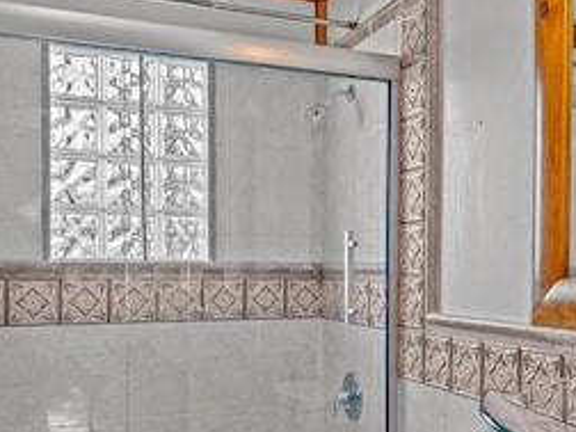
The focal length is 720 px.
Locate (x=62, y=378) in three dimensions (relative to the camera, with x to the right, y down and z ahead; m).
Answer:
(-0.77, 0.57, 2.54)

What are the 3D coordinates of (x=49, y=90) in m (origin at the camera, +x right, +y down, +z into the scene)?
(-0.77, -0.40, 2.47)

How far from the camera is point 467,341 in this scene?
1887 millimetres

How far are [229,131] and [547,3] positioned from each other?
1361mm

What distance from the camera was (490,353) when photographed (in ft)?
5.83

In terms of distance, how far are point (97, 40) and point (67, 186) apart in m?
0.63

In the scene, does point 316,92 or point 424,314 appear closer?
point 424,314

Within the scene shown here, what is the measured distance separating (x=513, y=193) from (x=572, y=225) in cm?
22

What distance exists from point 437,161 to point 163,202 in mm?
1057

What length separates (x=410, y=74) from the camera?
2302 millimetres

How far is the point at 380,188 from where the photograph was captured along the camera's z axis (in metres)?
2.44

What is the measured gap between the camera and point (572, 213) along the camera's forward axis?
154 centimetres

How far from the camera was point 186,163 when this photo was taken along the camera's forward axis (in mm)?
2700

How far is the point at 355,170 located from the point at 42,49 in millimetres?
1083

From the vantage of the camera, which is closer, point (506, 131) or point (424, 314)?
point (506, 131)

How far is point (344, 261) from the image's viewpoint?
266 cm

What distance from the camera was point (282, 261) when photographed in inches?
110

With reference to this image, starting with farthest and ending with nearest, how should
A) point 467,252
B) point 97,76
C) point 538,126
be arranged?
point 97,76 > point 467,252 > point 538,126

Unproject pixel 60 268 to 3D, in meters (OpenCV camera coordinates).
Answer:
(-0.78, 0.19, 2.59)

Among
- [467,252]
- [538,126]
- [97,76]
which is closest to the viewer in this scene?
[538,126]

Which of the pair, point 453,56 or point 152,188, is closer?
point 453,56

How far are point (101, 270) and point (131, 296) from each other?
0.13 metres

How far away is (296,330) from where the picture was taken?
2775 millimetres
